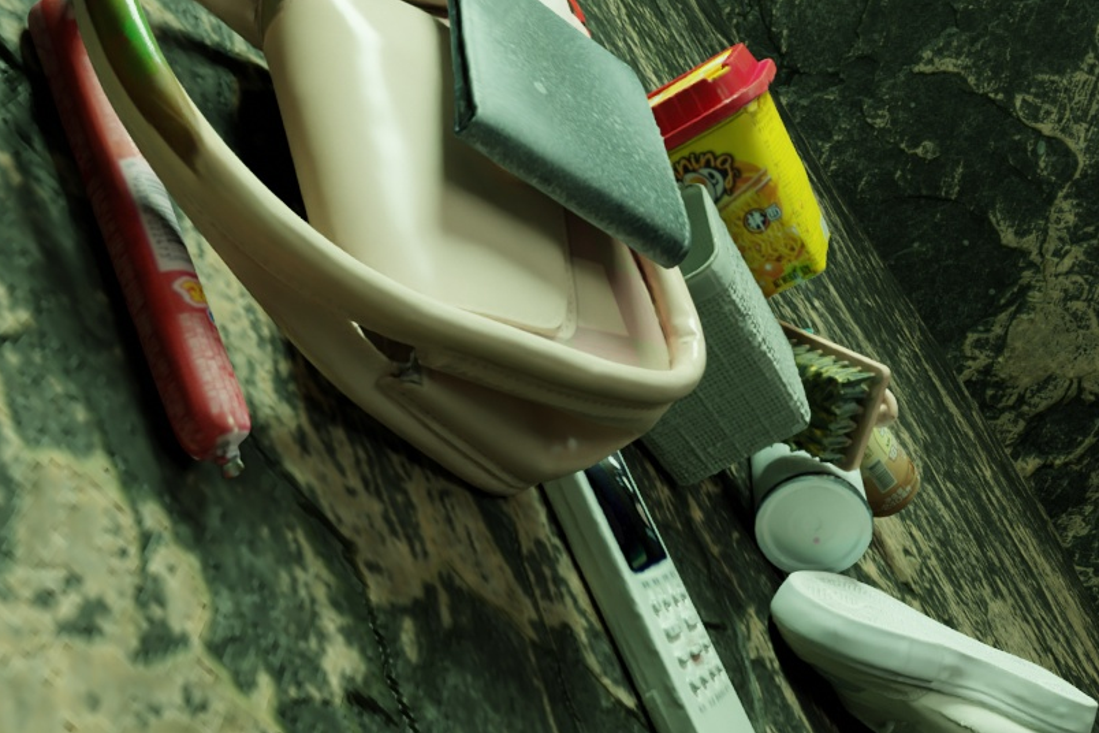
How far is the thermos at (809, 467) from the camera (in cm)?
80.8
